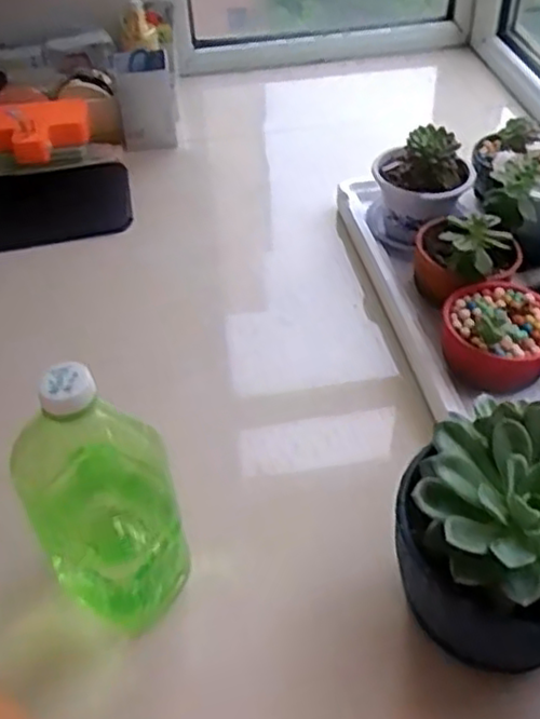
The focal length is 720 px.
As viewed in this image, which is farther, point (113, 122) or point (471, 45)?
point (471, 45)

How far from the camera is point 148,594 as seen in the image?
511mm

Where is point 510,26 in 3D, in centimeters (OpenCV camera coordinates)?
(37.9, -52.5, 109.5)

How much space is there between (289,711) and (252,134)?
0.765 m

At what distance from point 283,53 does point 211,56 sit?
0.120 meters

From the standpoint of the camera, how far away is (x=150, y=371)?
27.94 inches

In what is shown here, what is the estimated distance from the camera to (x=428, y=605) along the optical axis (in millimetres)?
446

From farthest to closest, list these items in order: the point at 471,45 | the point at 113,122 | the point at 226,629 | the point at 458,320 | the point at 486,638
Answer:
1. the point at 471,45
2. the point at 113,122
3. the point at 458,320
4. the point at 226,629
5. the point at 486,638

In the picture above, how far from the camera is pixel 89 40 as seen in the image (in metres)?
1.020

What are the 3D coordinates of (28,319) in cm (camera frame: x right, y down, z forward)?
(-26.6, -4.5, 78.5)

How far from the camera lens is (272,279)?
30.26 inches

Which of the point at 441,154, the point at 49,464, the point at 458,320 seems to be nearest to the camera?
the point at 49,464

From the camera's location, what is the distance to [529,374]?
60.9 cm

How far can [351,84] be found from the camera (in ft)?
3.909

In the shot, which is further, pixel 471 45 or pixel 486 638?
pixel 471 45

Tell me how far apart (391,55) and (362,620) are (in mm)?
981

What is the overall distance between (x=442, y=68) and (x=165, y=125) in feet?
1.714

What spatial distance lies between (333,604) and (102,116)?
73.0cm

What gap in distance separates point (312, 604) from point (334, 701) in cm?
6.6

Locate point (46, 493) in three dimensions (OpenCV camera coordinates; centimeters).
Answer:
(-14.9, 8.9, 48.6)

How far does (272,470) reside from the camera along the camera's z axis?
66.1 cm

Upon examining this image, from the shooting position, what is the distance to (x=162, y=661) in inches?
20.26
